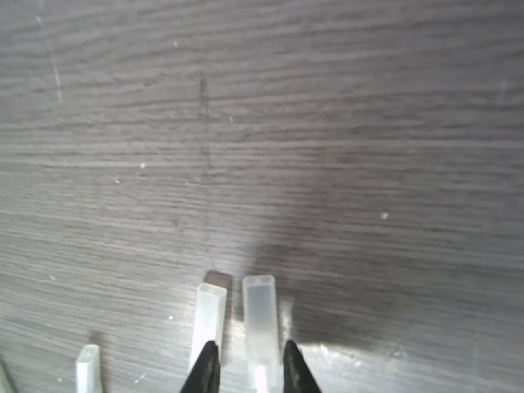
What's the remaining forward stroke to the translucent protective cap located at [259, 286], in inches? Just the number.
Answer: 0.5
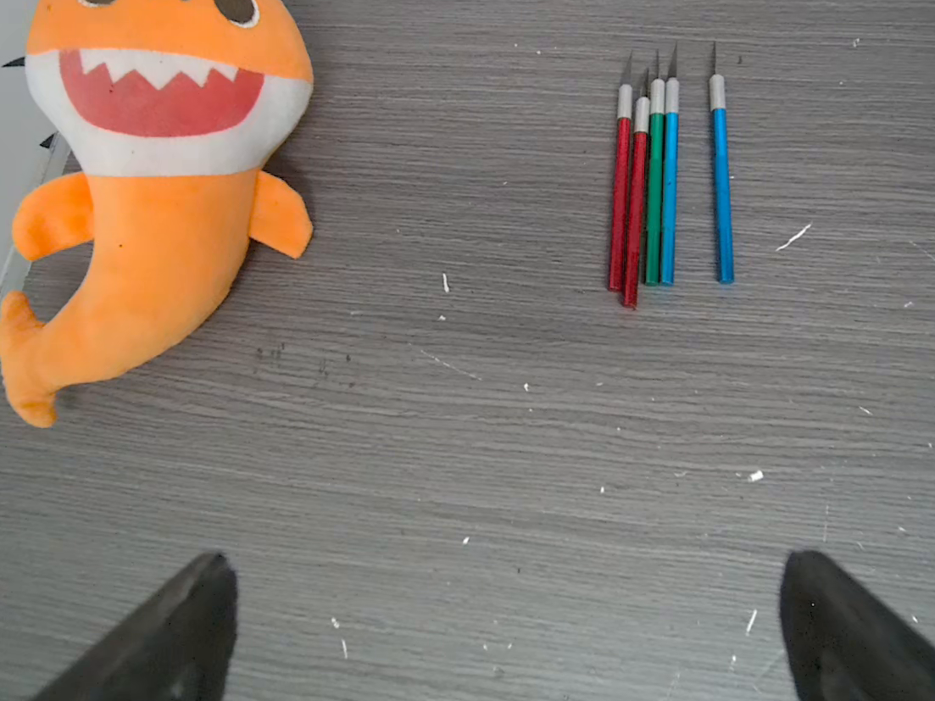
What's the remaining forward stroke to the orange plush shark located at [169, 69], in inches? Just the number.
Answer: 8.2
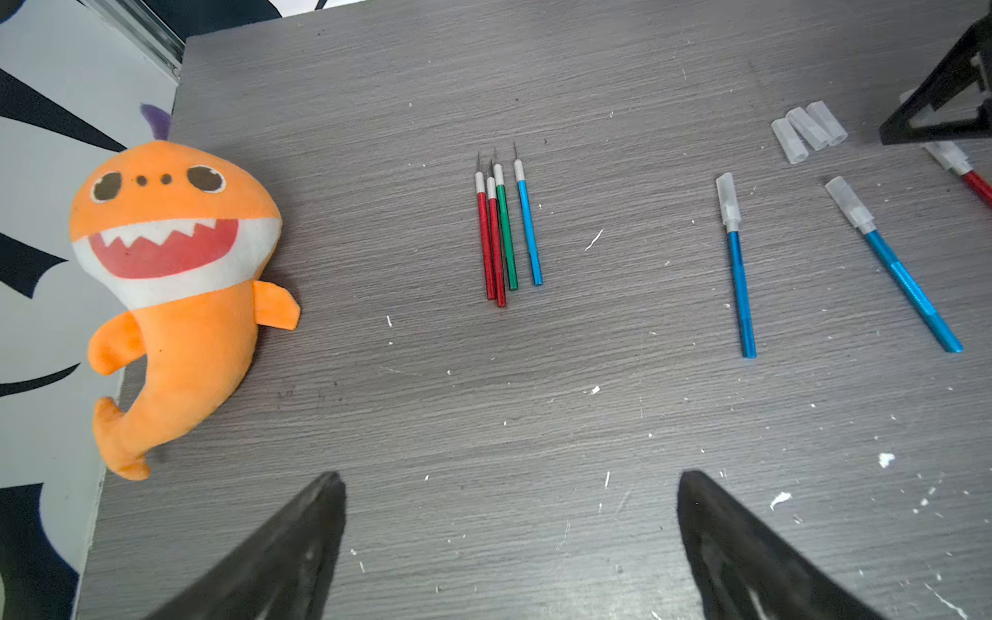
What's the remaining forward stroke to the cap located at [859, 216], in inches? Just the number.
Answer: 8.2
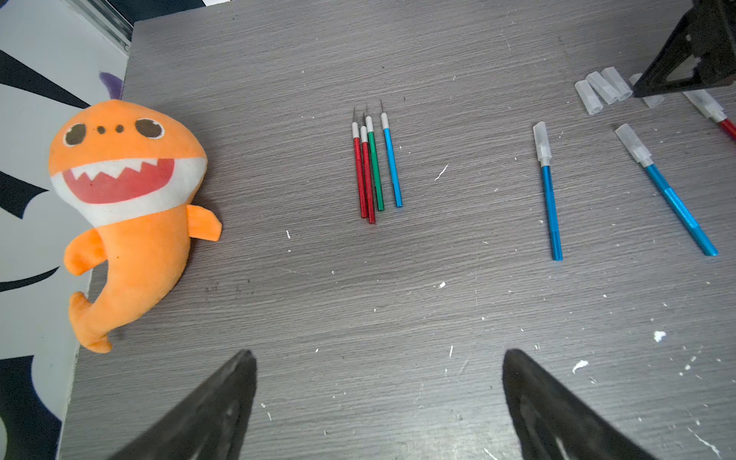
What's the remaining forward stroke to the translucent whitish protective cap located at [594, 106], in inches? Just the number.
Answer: 9.8
